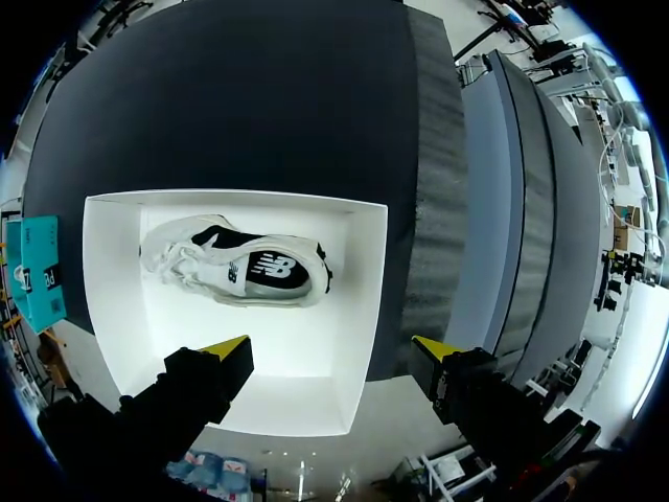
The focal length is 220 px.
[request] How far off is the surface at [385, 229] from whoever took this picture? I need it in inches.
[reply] 7.9in.
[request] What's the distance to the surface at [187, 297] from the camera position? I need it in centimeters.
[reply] 30.9cm.
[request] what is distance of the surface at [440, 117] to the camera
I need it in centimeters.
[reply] 33.9cm.
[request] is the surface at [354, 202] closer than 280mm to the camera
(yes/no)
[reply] Yes.
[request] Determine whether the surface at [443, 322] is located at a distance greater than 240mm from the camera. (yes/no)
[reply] Yes.
